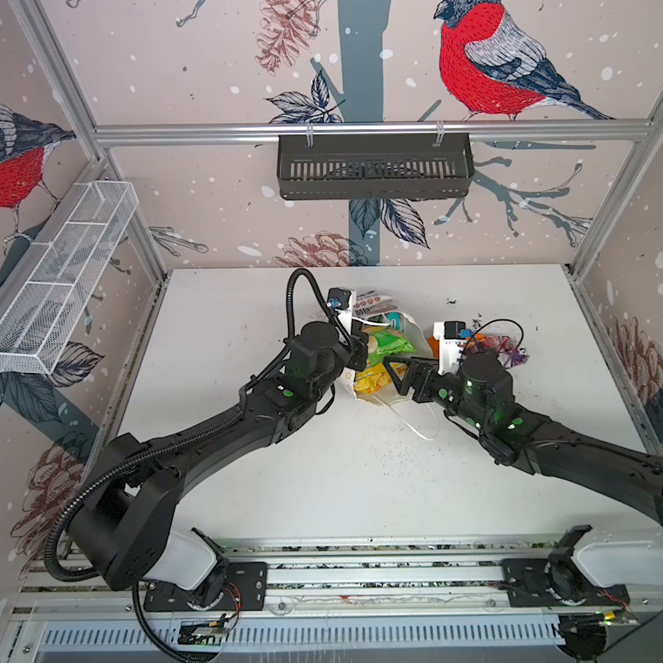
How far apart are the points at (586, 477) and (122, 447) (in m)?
0.53
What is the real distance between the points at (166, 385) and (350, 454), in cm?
44.9
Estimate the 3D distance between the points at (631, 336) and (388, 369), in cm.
65.4
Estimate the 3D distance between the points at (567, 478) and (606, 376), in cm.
56.1
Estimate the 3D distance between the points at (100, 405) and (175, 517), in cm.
67.0
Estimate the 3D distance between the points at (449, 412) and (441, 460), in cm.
22.3
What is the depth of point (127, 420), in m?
0.96
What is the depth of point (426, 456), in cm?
89.3
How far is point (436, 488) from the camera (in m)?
0.85
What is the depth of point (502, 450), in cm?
62.1
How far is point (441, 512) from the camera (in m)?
0.83
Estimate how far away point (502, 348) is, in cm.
96.4
